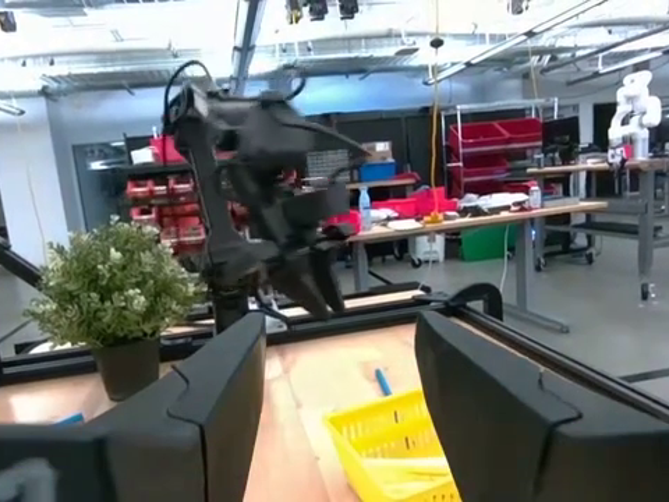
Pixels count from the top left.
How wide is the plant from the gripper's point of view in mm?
176 mm

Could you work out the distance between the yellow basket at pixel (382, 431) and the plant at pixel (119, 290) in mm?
322 mm

